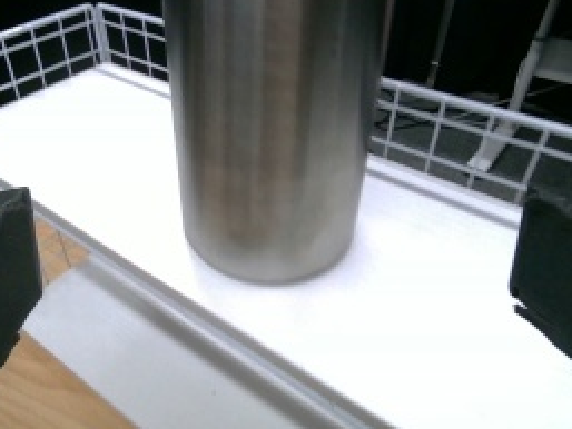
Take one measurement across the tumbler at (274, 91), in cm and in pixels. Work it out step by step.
Actual size: about 7.8 cm
Endpoints: (172, 91), (372, 91)
Size in pixels = 372 - 172 = 200 px
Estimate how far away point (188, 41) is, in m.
0.176
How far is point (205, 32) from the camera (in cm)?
16.7
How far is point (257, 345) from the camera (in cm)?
19.9
